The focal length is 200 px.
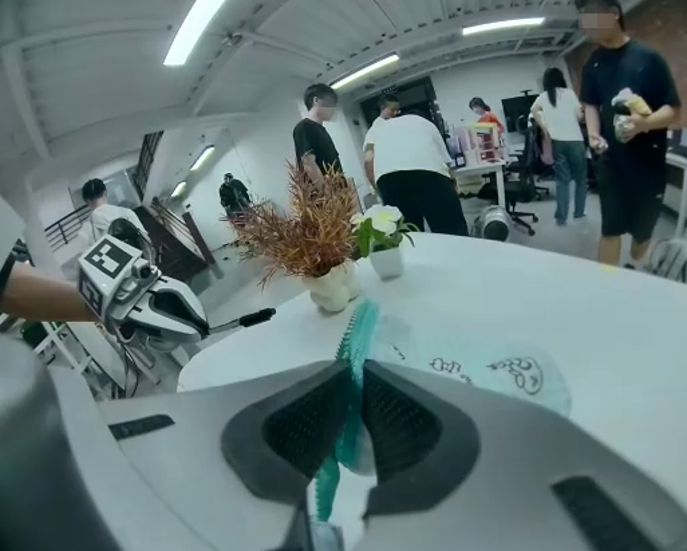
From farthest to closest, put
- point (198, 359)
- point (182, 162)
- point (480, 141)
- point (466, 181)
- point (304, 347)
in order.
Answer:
1. point (182, 162)
2. point (466, 181)
3. point (480, 141)
4. point (198, 359)
5. point (304, 347)

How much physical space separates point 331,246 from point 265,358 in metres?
0.23

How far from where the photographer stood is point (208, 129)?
3.05 m

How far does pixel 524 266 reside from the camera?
0.28 meters

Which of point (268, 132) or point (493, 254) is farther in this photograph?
point (268, 132)

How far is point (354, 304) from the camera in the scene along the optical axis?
0.38m

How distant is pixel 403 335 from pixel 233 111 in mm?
4204

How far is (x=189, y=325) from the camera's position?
229 mm

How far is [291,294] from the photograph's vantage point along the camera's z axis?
224.8 cm

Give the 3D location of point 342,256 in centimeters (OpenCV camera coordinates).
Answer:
(-0.2, -3.2, 34.3)

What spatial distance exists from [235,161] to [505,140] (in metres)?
5.78

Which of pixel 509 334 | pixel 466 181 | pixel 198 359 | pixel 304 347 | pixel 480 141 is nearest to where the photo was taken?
pixel 509 334

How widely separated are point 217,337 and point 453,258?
2520 mm

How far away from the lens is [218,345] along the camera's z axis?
1.364 feet

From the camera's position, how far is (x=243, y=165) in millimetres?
3755

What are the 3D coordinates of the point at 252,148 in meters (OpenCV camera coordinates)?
(-1.829, -2.474, 3.395)

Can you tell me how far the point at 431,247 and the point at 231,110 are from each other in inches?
160.10

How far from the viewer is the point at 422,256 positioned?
1.434 ft

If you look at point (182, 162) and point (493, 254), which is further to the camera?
point (182, 162)

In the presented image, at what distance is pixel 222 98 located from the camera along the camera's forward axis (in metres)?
2.27

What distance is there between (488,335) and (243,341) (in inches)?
17.37

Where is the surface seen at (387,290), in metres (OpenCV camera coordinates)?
(0.084, 0.029, 0.380)

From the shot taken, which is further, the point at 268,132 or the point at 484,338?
the point at 268,132
